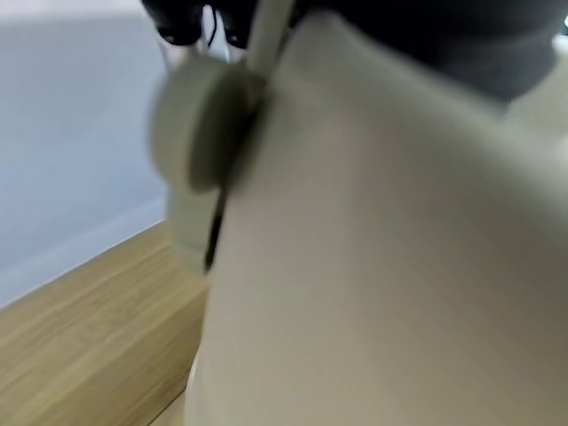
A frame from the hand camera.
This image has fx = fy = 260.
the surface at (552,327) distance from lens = 6.4 cm
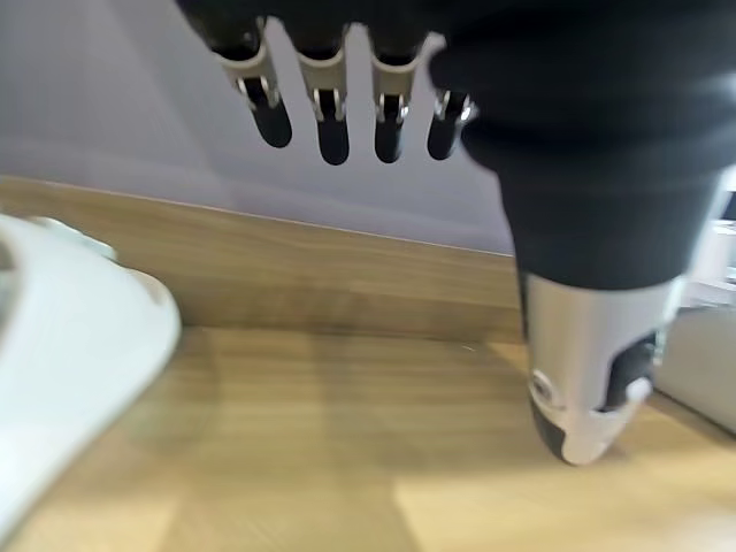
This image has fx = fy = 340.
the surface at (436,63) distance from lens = 6.2 cm
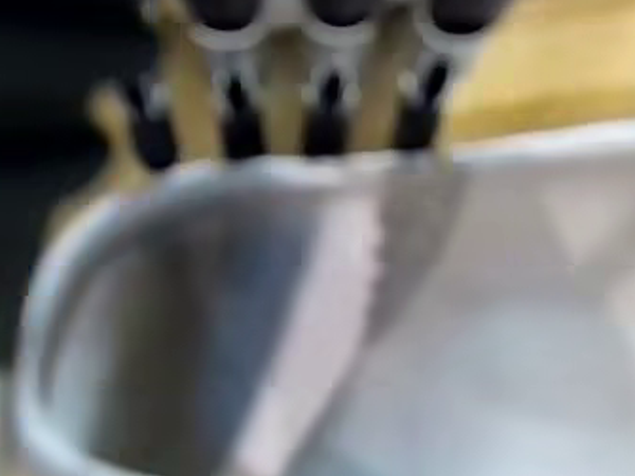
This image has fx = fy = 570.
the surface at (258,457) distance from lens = 10.1 cm
